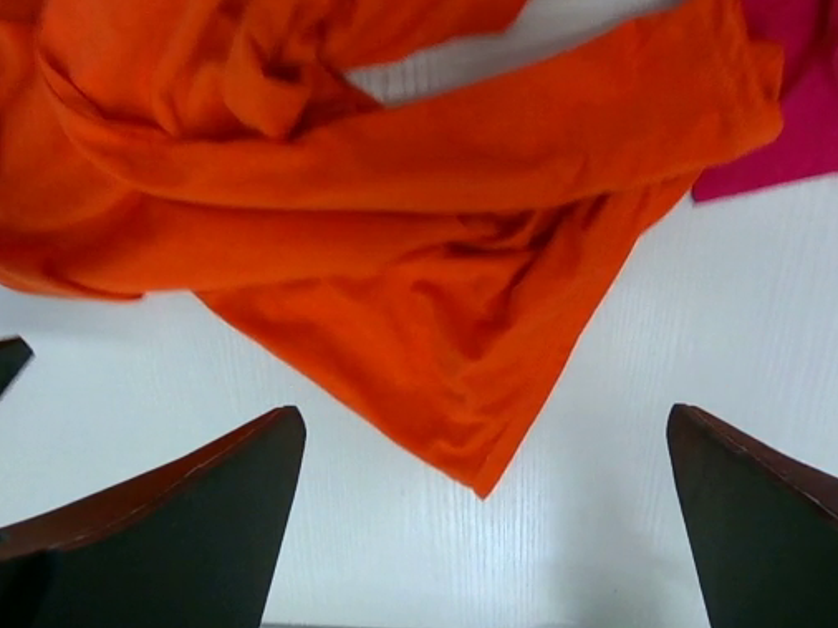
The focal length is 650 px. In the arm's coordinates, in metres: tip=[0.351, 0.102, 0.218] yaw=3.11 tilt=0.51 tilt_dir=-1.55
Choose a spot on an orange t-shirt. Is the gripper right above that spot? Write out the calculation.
Orange t-shirt: at (164, 131)
Going straight down, the gripper lands at: (499, 242)
Error right in the image ≈ -0.147 m
Error up in the image ≈ 0.054 m
Image right, in the arm's axes = (cos(yaw), sin(yaw)) = (cos(3.11), sin(3.11)) = (-1.000, 0.032)
Image up, in the arm's axes = (-sin(yaw), cos(yaw)) = (-0.032, -1.000)
Move = error right * image right + error up * image up = -0.147 * (-1.000, 0.032) + 0.054 * (-0.032, -1.000) = (0.145, -0.059) m
New position = tip + move = (0.351, 0.102) + (0.145, -0.059) = (0.496, 0.043) m
Length of the move = sqrt(0.145^2 + (-0.059)^2) = 0.157 m
Lined up (within 0.02 m)? 0.157 >= 0.02, so no
